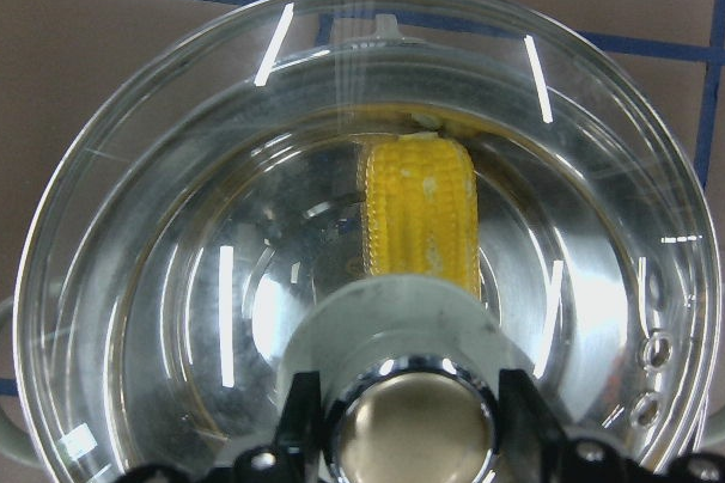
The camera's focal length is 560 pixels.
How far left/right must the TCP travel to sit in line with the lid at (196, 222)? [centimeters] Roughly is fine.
left 7

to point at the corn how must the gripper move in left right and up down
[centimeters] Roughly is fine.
right 1, up 6

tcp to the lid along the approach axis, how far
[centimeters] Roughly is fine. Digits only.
5

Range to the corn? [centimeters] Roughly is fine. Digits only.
23

